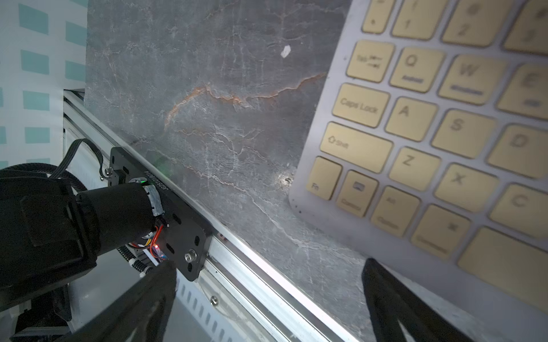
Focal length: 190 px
straight-line distance the surface at (430, 44) to the aluminium rail at (267, 282):
0.182 m
straight-line distance the surface at (259, 258) to the surface at (364, 283):
0.098 m
straight-line distance the surface at (367, 126) to the surface at (56, 30):
0.502 m
straight-line distance the surface at (213, 67) to the surface at (471, 331):
0.244 m
camera-to-surface at (430, 44) distance:
0.075 m
farther item, the surface at (213, 67) vs the surface at (471, 331):
The surface at (213, 67)
